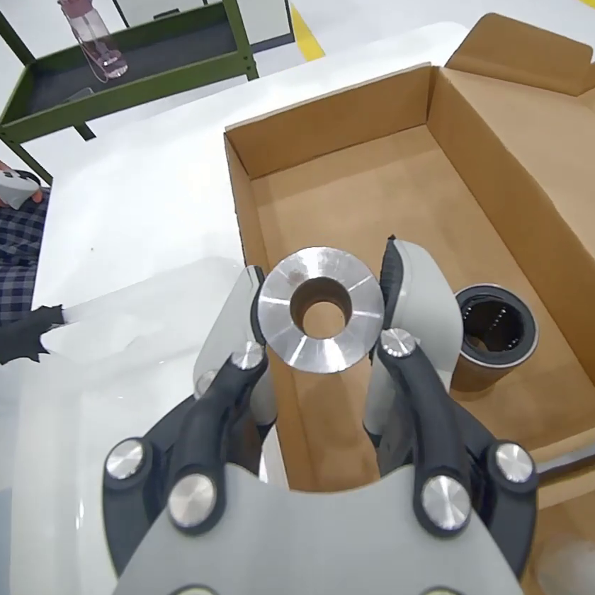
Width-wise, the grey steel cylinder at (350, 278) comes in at 41 mm.
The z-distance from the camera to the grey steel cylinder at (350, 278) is 111 mm.
